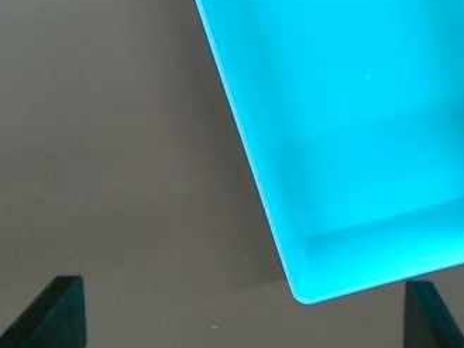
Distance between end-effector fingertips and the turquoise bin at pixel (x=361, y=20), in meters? 0.395
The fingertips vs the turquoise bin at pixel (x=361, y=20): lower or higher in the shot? lower
